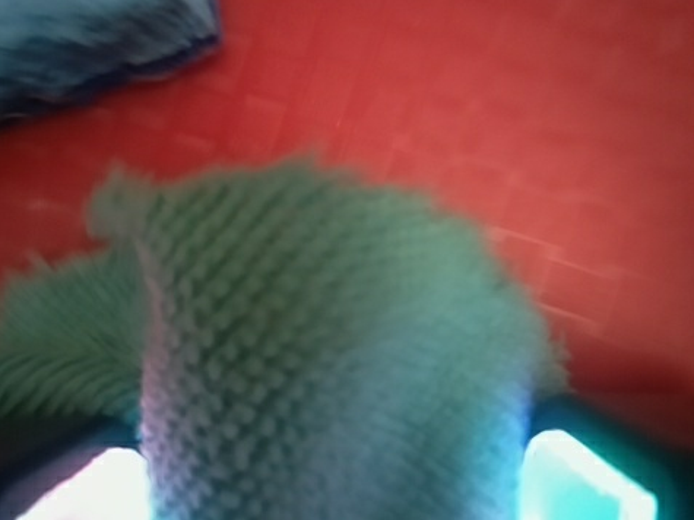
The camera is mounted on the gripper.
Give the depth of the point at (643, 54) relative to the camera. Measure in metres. 0.088
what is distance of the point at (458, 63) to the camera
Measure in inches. 3.4
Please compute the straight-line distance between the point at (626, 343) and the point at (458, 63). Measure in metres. 0.057
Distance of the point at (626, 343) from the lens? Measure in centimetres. 8.5
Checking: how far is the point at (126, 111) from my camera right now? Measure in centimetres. 8.1
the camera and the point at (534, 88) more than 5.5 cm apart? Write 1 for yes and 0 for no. 1
